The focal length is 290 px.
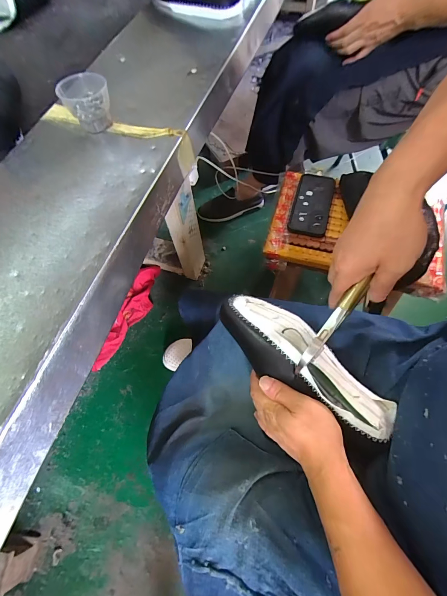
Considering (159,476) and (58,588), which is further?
(58,588)

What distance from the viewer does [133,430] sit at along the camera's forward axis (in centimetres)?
90.2

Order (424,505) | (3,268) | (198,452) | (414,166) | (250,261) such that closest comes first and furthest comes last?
(414,166) → (424,505) → (3,268) → (198,452) → (250,261)

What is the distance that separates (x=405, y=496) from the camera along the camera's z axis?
0.283 m

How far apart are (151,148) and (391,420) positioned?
463mm

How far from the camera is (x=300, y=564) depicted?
30.6cm

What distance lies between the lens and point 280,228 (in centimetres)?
62.0

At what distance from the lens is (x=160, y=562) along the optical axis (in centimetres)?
76.0

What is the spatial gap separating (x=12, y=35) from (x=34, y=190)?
1.711ft

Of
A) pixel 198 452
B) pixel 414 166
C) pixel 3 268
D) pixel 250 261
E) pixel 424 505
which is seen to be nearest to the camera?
pixel 414 166

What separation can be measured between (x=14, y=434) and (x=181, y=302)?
1.084ft

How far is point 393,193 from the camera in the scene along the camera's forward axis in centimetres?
24.6

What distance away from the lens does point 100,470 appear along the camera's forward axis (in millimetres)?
860

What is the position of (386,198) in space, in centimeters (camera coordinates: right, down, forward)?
(14.2, -8.7, 24.7)

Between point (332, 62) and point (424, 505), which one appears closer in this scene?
point (424, 505)

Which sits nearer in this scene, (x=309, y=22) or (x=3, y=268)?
(x=3, y=268)

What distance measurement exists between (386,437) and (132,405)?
31.50 inches

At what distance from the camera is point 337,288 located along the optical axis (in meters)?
0.316

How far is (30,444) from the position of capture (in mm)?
265

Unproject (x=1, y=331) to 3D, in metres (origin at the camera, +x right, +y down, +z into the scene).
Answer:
(-0.227, 0.034, 0.293)

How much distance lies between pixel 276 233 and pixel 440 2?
59.8 centimetres

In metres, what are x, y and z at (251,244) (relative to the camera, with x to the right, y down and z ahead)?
(0.117, -0.226, 1.192)

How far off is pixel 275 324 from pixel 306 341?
0.046 metres
